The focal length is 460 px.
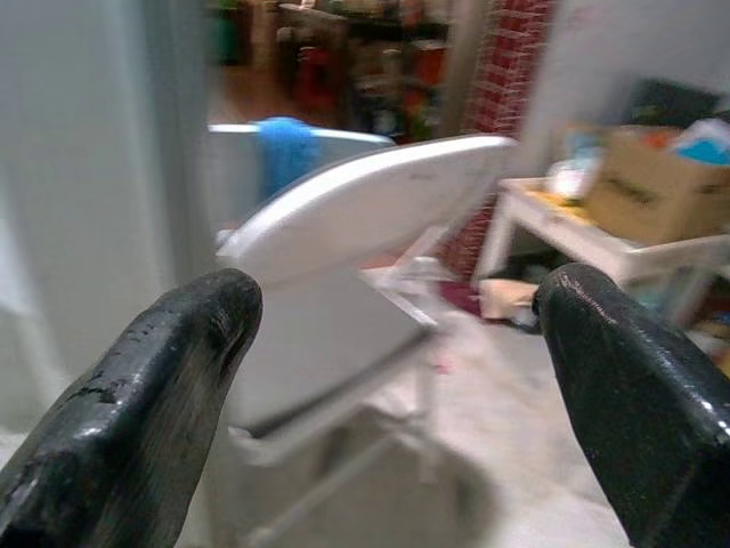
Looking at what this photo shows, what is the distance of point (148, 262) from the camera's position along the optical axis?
0.324 meters

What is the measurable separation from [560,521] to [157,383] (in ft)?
3.394

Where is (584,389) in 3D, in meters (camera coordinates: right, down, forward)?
(0.039, 0.021, 0.081)

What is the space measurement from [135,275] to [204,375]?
285 millimetres

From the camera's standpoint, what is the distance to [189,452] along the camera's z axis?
0.230 feet

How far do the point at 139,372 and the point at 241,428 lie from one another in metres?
0.524

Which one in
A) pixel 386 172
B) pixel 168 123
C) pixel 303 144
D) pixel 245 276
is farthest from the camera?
pixel 303 144

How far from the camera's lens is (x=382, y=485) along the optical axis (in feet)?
3.024

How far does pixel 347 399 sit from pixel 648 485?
0.560 m

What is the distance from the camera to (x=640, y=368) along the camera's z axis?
6.7cm

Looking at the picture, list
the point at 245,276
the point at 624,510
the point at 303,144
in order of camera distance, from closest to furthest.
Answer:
the point at 624,510 → the point at 245,276 → the point at 303,144

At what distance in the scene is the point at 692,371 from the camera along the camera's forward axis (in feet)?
0.203

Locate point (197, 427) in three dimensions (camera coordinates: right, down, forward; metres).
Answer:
(-0.026, 0.025, 0.072)

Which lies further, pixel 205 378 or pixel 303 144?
pixel 303 144

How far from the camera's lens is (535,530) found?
86.8 centimetres

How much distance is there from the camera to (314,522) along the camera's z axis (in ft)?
2.802

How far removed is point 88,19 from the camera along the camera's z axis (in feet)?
0.792

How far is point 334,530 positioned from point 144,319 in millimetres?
903

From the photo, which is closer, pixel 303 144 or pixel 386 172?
pixel 386 172

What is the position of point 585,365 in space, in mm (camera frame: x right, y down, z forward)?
(39, 17, 81)

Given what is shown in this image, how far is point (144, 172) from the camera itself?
0.955ft

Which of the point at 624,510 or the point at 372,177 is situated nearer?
the point at 624,510
